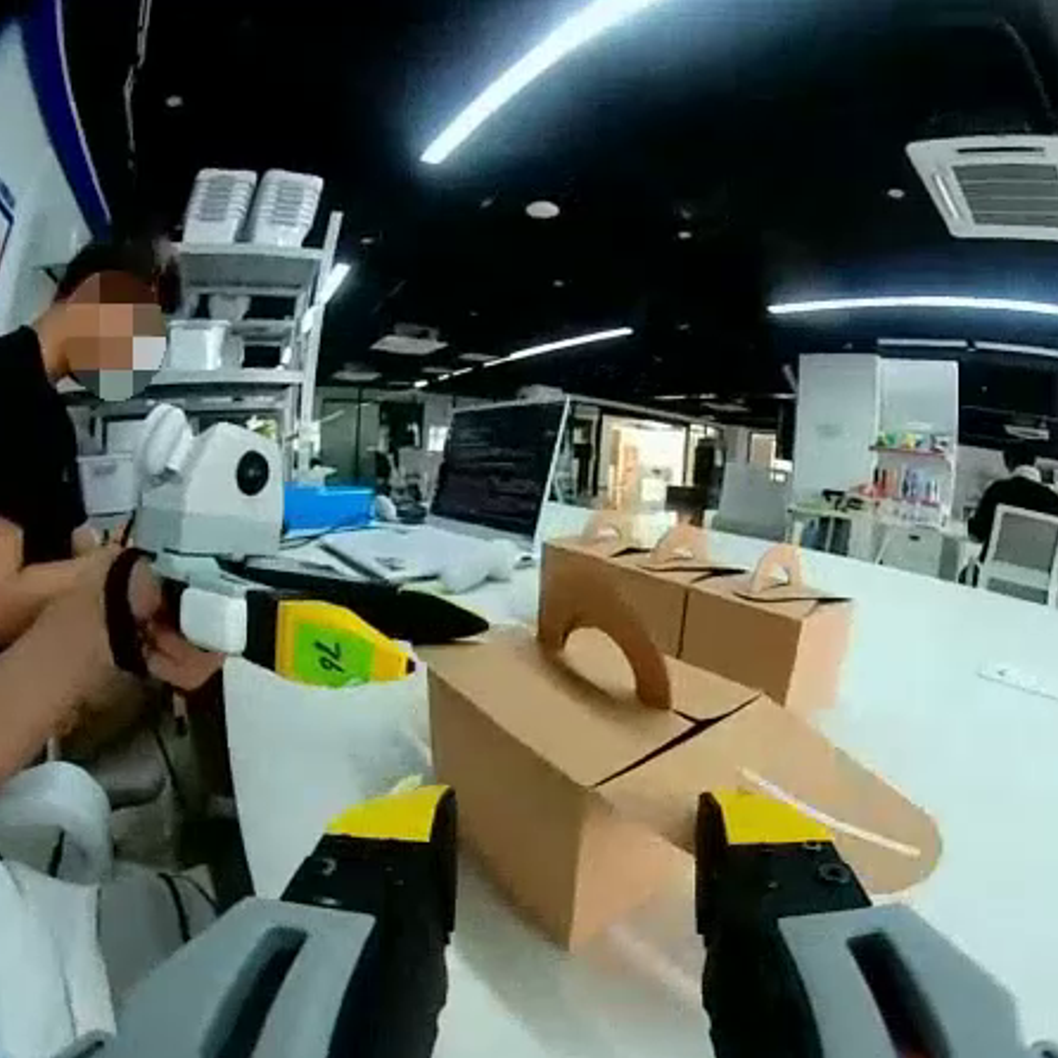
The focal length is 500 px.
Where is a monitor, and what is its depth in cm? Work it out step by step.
Position in the image: (504, 444)
Edge pixels: (483, 527), (511, 404)
Apparent size = √((511 − 483)² + (527 − 404)²) = 126 px
Real size ≈ 22.2 cm
Depth = focal length × real size / apparent size = 500 × 22.2 / 126 = 88.1 cm
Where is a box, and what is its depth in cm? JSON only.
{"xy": [772, 634], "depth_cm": 30.2}
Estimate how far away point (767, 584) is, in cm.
34.8
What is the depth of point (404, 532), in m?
0.925
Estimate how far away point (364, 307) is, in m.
4.441
